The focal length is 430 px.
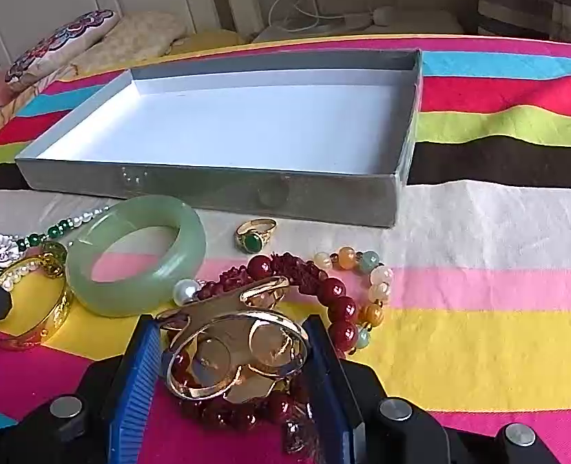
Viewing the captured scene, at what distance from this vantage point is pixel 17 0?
117.5 cm

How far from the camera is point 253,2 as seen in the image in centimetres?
107.1

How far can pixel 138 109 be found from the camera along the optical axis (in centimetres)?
38.8

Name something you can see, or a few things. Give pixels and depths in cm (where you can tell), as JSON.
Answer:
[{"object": "gold bangle", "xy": [52, 319]}, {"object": "dark red bead bracelet", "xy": [339, 307]}, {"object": "shiny gold ornament", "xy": [240, 355], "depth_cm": 11.1}, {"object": "shallow grey box", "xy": [226, 183], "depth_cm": 22.6}, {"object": "pale green jade bangle", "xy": [122, 300]}, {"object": "green stone", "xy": [253, 240], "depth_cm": 21.2}]

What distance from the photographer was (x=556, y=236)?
0.608 ft

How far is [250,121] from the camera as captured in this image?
1.051 feet

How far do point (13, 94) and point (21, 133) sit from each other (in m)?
0.832

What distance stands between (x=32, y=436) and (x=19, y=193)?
32.5 centimetres

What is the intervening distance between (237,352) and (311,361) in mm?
21

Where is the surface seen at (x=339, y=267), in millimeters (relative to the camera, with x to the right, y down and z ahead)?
(25, 16, 198)

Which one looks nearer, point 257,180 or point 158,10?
point 257,180

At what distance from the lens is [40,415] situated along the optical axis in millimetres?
69

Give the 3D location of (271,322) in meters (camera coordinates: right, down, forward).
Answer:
(-0.003, 0.024, 0.111)

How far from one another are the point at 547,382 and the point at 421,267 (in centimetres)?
8.0

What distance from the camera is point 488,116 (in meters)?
0.276

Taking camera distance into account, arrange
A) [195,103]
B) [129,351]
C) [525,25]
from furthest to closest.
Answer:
[525,25] → [195,103] → [129,351]

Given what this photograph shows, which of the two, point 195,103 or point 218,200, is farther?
point 195,103

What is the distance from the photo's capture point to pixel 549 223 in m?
0.193
